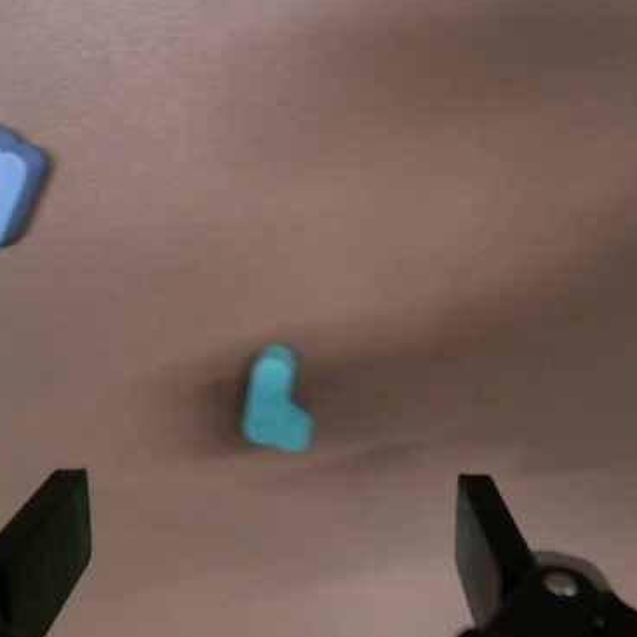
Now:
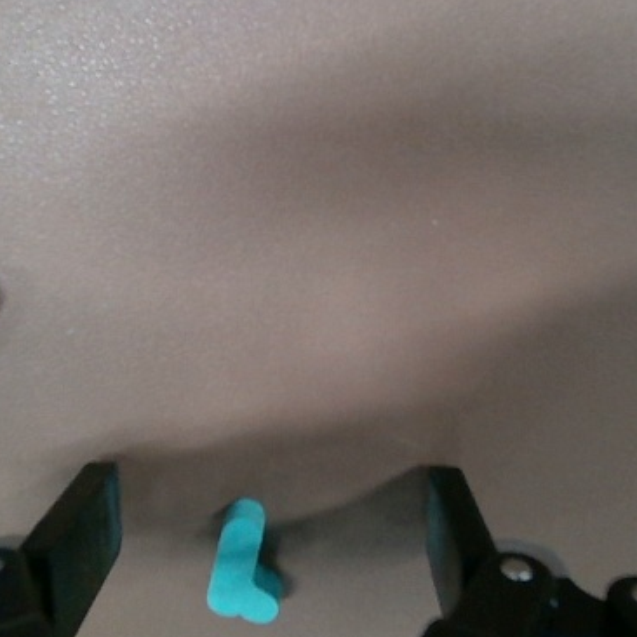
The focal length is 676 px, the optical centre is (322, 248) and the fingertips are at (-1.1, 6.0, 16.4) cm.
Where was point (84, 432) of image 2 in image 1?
[135, 287]
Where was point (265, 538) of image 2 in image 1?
[296, 381]
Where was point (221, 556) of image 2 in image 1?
[253, 391]
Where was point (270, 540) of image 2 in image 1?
[301, 387]
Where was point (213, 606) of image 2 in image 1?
[248, 434]
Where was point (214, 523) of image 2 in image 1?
[246, 365]
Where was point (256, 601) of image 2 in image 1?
[287, 434]
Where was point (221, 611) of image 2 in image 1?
[256, 439]
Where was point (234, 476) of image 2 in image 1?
[265, 331]
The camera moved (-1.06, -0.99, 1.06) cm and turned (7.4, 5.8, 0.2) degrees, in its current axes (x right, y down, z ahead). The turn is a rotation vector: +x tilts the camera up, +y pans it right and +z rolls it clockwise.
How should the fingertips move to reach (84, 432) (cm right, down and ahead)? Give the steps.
In image 1: (135, 287)
Lens distortion: small
Corrected for the turn = (135, 287) rotated by (-7.4, -5.8, -0.2) degrees = (55, 380)
Disparity in y = 380 − 432 = -52 px
Pixels from centre = 380 − 248 = 132 px
Depth = (focal length × move down − pixels from centre × move ahead) / disparity = (676 × (-0.99) − 132 × 1.06) / (-52) = (-669.24 − 139.92) / (-52) = -809.16 / (-52) = 15.6 cm
Right of the camera = (x − centre x) × depth / focal length = (84 − 322) × 15.6 / 676 = -5.5 cm
Down from the camera = (y − centre y) × depth / focal length = (432 − 248) × 15.6 / 676 = 4.2 cm
From the fingertips = (right, down, depth) − fingertips = (-5.5, 4.2, 15.6) − (-1.1, 6.0, 16.4) = (-4.4, -1.8, -0.8) cm
Would closing now pinch that exact spot? no
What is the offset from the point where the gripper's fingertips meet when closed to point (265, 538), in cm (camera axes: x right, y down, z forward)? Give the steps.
In image 1: (296, 381)
Lens distortion: small
Corrected for the turn = (296, 381) rotated by (-7.4, -5.8, -0.2) degrees = (225, 477)
Disparity in y = 477 − 538 = -61 px
Pixels from centre = 477 − 248 = 229 px
Depth = (focal length × move down − pixels from centre × move ahead) / disparity = (676 × (-0.99) − 229 × 1.06) / (-61) = (-669.24 − 242.74) / (-61) = -911.98 / (-61) = 15.0 cm
Right of the camera = (x − centre x) × depth / focal length = (265 − 322) × 15.0 / 676 = -1.3 cm
Down from the camera = (y − centre y) × depth / focal length = (538 − 248) × 15.0 / 676 = 6.4 cm
From the fingertips = (right, down, depth) − fingertips = (-1.3, 6.4, 15.0) − (-1.1, 6.0, 16.4) = (-0.2, 0.4, -1.4) cm
Would closing now pinch that exact spot? yes
